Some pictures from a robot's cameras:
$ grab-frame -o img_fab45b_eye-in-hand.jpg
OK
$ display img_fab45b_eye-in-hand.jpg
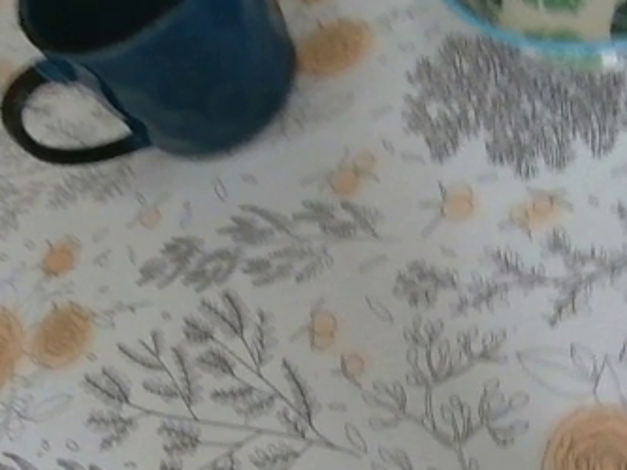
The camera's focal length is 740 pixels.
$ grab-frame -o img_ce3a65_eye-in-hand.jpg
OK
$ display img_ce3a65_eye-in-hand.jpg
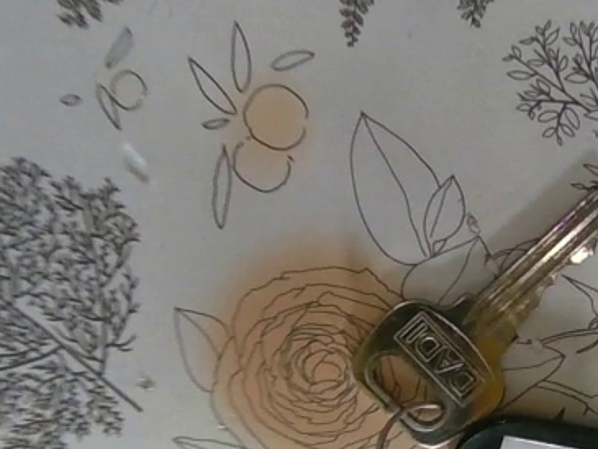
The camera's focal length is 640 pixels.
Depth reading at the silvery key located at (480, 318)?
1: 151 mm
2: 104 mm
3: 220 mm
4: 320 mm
2
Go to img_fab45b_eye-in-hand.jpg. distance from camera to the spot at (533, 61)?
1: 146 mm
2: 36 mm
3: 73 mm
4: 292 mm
4
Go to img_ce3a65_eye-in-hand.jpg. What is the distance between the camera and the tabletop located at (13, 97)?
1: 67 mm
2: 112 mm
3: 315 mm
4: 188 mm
2
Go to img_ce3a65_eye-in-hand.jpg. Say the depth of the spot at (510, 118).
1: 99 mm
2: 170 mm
1
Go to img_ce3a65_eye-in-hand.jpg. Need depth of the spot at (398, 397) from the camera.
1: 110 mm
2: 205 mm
1
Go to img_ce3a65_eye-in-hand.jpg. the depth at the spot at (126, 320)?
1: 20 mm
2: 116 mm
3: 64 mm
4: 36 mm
2
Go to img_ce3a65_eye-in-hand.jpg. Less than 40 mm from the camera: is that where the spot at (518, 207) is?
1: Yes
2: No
2
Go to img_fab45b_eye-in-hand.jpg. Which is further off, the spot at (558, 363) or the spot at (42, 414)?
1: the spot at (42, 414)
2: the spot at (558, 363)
1
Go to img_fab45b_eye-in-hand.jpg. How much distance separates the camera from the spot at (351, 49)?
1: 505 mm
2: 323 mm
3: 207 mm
2
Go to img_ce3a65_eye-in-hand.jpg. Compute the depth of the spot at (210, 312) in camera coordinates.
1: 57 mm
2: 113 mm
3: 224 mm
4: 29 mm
2
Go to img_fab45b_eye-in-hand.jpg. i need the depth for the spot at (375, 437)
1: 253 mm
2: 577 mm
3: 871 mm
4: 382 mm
1
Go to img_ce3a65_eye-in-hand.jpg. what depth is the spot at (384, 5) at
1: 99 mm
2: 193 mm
1
